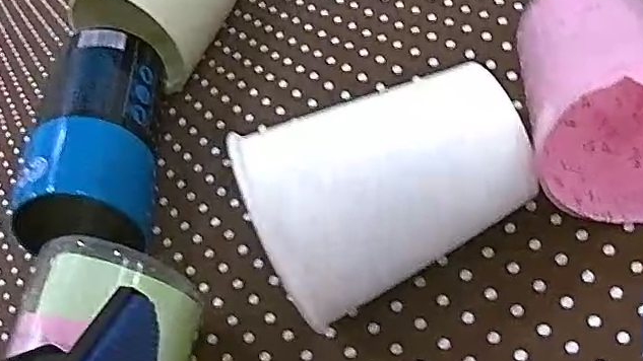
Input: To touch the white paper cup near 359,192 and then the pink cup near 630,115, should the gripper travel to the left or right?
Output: Right
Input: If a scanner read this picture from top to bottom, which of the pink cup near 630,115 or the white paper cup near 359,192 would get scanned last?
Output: The white paper cup
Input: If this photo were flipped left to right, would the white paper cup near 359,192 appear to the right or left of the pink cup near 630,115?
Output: Right
